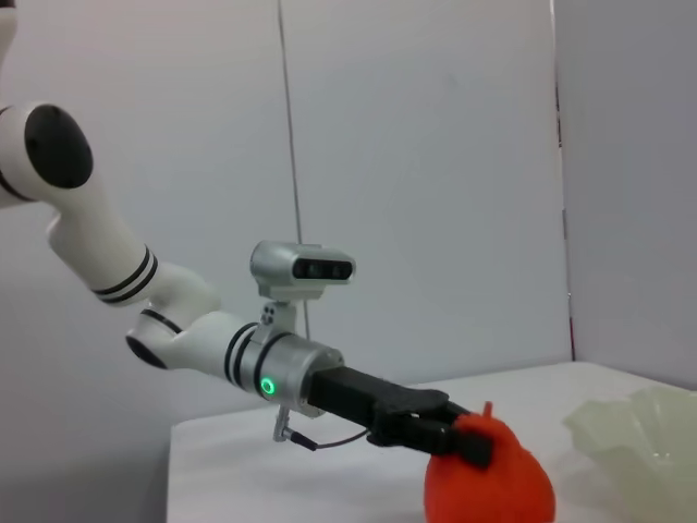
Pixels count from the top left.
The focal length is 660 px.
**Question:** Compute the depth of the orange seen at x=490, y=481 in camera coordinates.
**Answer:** 17.3 inches

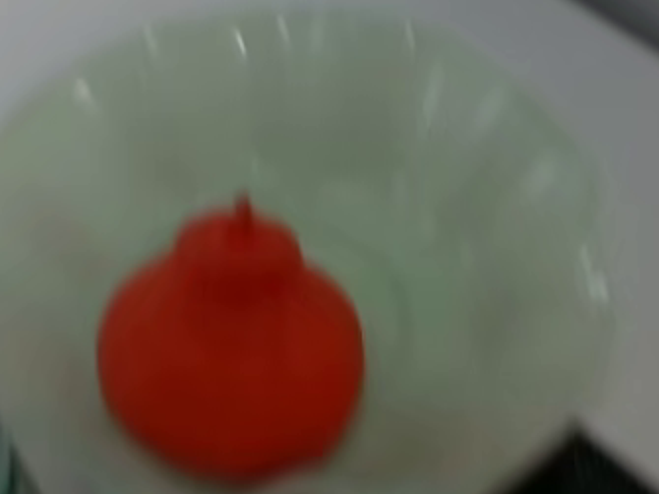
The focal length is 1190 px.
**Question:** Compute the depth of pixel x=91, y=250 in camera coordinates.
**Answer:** 16.5 inches

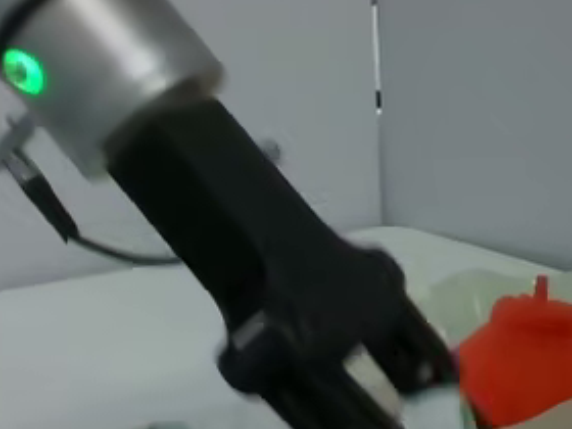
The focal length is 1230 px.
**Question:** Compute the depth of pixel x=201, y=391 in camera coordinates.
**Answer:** 26.5 inches

